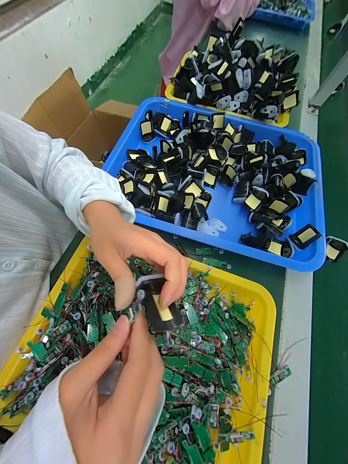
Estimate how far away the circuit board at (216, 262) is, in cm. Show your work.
Edges: (202, 259), (226, 266)
Actual size ≈ 4.7 cm
Apparent size = sqrt((226 - 202)^2 + (266 - 259)^2) = 25 px
Focal length ≈ 150 px
Distance from the camera = focal length * actual size / apparent size = 150 * 4.7 / 25 = 28.2 cm
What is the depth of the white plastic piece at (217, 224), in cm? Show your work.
Edges: (211, 219), (225, 231)
Actual size ≈ 3.7 cm
Apparent size = sqrt((225 - 211)^2 + (231 - 219)^2) = 18 px
Distance from the camera = focal length * actual size / apparent size = 150 * 3.7 / 18 = 30.8 cm
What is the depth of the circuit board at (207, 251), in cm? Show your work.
Edges: (195, 251), (218, 251)
Actual size ≈ 4.4 cm
Apparent size = 218 - 195 = 23 px
Distance from the camera = focal length * actual size / apparent size = 150 * 4.4 / 23 = 28.7 cm
